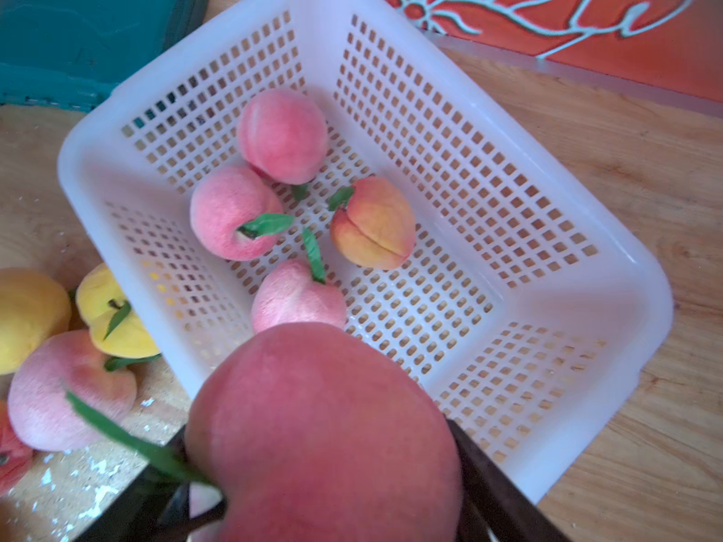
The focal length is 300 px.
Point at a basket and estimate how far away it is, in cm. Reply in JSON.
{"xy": [645, 301], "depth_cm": 18.9}
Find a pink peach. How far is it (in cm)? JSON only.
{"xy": [316, 422], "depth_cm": 7.1}
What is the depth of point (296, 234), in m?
0.299
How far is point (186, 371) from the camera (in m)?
0.179
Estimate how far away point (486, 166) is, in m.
0.236
